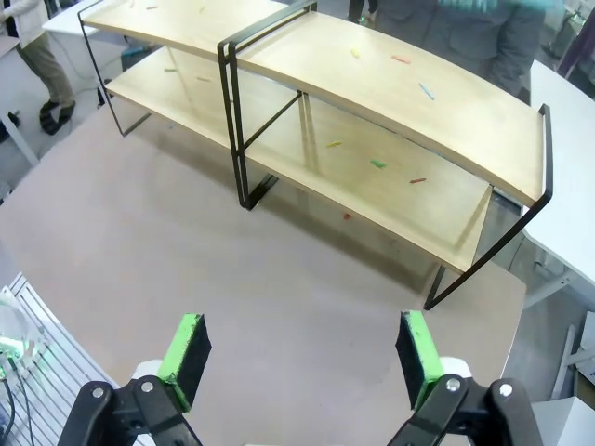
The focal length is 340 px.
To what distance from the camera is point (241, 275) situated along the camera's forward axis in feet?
1.970

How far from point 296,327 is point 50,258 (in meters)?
0.542

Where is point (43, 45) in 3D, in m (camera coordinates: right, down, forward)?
(-1.468, -1.058, 1.318)

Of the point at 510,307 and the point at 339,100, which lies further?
the point at 510,307

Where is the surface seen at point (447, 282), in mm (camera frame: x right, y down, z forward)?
(291, 104, 607)

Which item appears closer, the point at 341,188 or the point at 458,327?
the point at 341,188

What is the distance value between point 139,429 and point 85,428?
2.6 centimetres

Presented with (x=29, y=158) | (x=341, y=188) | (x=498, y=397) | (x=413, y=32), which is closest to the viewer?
(x=498, y=397)

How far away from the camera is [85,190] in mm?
678

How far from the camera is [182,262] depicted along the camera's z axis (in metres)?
0.607

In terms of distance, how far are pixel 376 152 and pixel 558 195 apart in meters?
0.623

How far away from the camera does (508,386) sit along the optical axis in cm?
8.4

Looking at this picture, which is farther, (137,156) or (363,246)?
(137,156)

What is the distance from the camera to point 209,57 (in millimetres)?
399

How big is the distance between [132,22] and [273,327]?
58.3cm

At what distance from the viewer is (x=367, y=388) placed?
507 millimetres

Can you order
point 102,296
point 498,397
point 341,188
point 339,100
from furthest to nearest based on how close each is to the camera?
point 102,296
point 341,188
point 339,100
point 498,397

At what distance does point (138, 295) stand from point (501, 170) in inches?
23.69

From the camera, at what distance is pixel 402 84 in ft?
1.216

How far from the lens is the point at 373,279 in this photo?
608 millimetres

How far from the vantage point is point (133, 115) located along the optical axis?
2.637ft

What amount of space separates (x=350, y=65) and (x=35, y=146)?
2378 millimetres

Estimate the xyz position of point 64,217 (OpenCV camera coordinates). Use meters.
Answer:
(-0.533, -0.027, 0.640)
